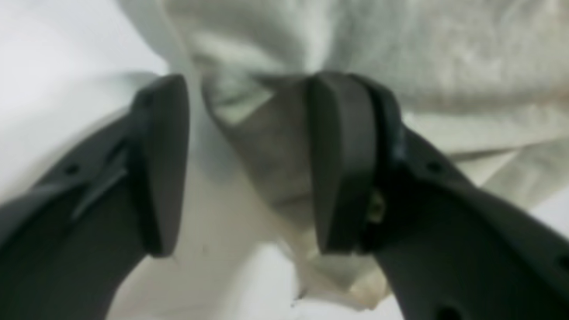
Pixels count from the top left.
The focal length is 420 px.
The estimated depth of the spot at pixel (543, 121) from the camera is 13 cm.
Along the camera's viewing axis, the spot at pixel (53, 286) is 7 cm out.
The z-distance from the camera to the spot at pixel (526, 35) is 12 cm.
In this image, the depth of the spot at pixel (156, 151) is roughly 9 cm.
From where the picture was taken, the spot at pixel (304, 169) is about 12 cm away.
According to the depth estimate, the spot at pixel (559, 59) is 13 cm from the camera.
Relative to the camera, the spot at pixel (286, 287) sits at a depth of 14 cm.
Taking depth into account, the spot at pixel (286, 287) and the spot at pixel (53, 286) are 8 cm apart.
